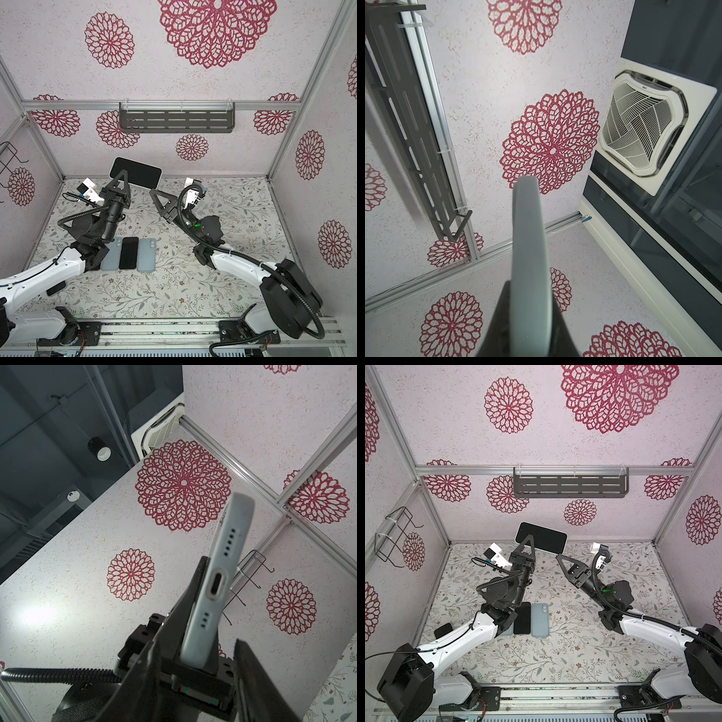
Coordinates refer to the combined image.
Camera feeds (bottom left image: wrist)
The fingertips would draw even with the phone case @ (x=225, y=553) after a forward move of 0.7 centimetres.
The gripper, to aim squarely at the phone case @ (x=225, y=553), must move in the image up.
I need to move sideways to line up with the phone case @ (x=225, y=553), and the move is 1.2 centimetres to the right.
